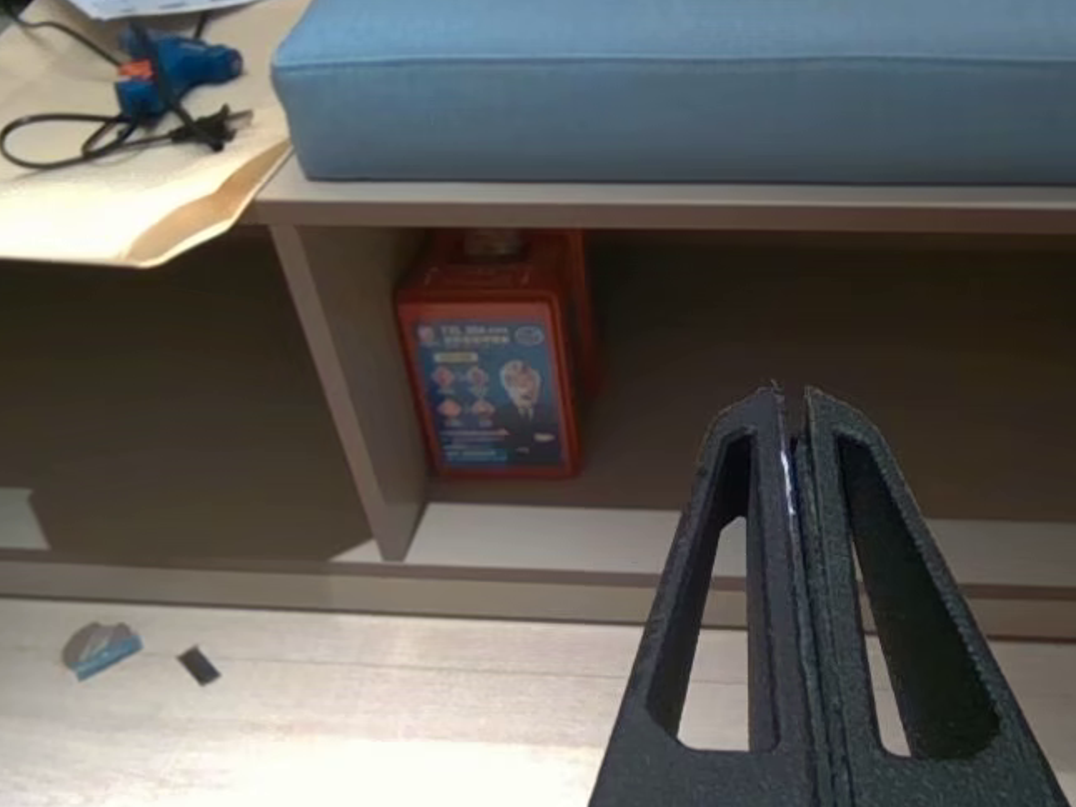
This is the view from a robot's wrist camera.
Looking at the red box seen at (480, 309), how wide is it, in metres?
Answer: Probably around 0.136 metres.
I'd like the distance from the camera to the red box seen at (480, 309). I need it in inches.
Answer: 34.3 inches from the camera.
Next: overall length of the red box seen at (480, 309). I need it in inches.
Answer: I make the red box seen at (480, 309) about 7.6 inches.
